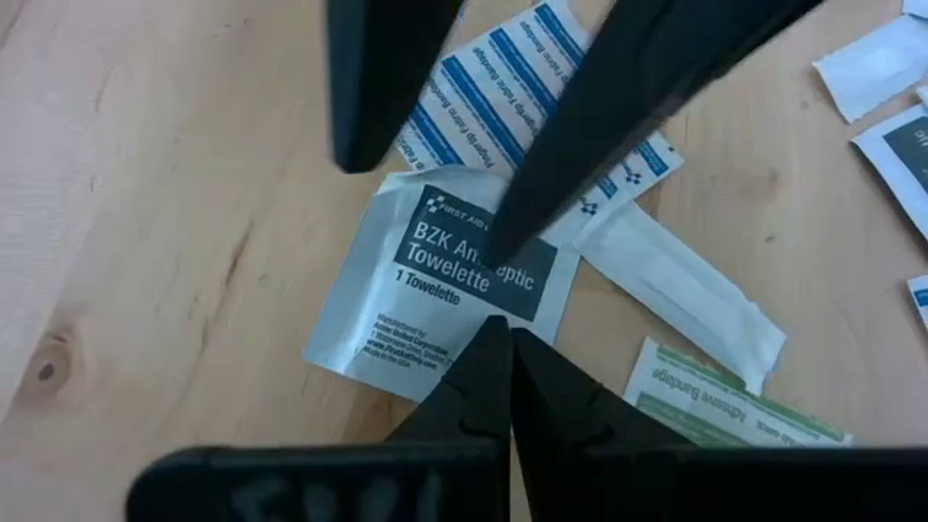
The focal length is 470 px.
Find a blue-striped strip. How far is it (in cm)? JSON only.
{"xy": [453, 65], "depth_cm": 10.4}
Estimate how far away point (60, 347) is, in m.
0.079
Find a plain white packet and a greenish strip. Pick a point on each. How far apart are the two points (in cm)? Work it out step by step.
Plain white packet: at (627, 245), depth ≈ 10.0 cm
Greenish strip: at (677, 415), depth ≈ 9.6 cm
Gap in the image plane ≈ 3.6 cm
Depth gap = 10.0 - 9.6 = 0.4 cm
Straight-line distance = √(gap in the image plane² + depth gap²) = √(3.6² + 0.4²) = 3.6 cm
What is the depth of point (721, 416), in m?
0.097
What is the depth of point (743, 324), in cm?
10.1
